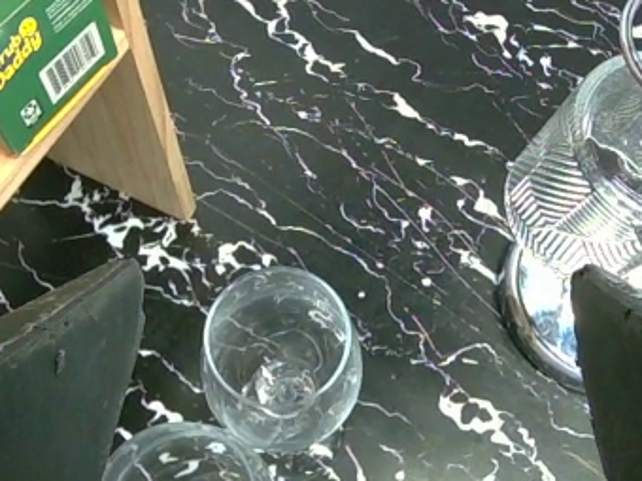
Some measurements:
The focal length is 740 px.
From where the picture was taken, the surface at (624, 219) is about 24.1 centimeters away.
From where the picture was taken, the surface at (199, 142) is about 59.0 centimeters away.
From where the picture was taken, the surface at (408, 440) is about 49.3 centimeters away.
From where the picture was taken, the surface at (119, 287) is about 13.7 centimeters away.
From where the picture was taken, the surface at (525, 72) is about 62.3 centimeters away.
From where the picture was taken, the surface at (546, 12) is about 65.3 centimeters away.
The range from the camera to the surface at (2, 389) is 9.5 centimeters.
